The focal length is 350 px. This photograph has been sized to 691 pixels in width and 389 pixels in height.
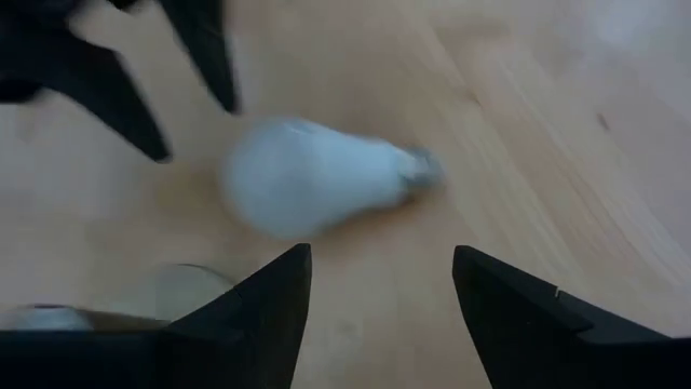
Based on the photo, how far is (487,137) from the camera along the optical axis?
0.622 feet

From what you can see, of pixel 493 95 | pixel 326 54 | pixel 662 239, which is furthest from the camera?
pixel 326 54

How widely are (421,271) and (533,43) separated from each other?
15.3 centimetres

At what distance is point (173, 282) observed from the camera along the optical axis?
18.7cm

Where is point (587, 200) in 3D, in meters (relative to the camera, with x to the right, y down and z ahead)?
(0.115, 0.002, 0.167)

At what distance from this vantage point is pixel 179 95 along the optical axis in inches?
9.72

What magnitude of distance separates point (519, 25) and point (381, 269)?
0.173m

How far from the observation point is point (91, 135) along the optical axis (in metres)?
0.248

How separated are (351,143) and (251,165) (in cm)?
4.6

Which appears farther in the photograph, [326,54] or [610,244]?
[326,54]

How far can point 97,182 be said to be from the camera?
9.04 inches

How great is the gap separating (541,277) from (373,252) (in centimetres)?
7.7

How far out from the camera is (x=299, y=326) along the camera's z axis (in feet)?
0.296

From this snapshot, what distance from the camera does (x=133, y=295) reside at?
19.1cm

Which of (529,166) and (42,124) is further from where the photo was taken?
(42,124)

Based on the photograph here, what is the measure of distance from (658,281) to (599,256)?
0.074ft

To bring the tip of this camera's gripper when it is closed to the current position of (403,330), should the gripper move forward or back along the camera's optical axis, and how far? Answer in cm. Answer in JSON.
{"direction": "forward", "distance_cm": 5.1}

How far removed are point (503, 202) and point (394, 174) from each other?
5.7 cm

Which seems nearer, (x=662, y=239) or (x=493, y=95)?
(x=662, y=239)

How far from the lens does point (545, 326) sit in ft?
0.207

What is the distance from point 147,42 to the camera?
278 millimetres

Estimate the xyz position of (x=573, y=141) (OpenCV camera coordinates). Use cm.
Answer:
(11.6, -2.8, 18.0)

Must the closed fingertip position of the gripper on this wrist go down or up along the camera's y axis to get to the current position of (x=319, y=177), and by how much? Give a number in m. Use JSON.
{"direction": "up", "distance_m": 0.027}

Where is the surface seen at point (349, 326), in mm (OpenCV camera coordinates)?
(1, 61, 165)

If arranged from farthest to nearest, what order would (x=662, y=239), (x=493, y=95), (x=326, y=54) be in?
(x=326, y=54) → (x=493, y=95) → (x=662, y=239)

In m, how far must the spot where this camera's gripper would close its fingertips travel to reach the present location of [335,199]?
0.059

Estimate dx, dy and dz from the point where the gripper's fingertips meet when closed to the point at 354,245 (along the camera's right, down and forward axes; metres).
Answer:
(-0.007, 0.007, 0.071)
